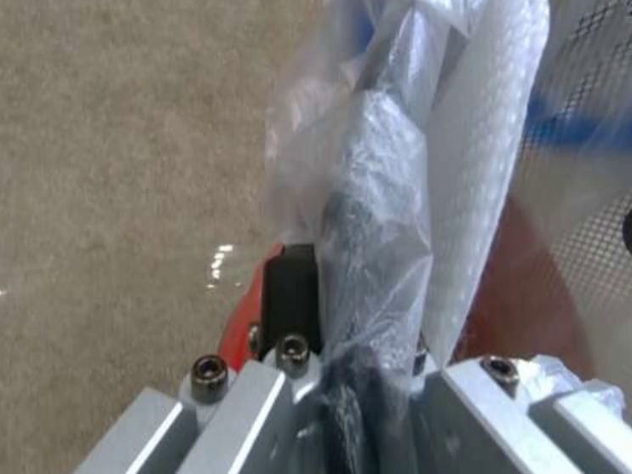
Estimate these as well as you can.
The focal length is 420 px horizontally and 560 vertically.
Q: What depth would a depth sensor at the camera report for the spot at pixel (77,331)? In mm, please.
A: 396mm
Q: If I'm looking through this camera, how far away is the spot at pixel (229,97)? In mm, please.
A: 580mm
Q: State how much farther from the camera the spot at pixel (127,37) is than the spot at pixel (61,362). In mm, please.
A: 178mm
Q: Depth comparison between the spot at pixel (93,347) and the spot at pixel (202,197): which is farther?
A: the spot at pixel (202,197)
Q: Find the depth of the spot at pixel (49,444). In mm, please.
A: 351mm
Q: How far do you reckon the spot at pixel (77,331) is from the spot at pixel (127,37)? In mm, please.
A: 323mm
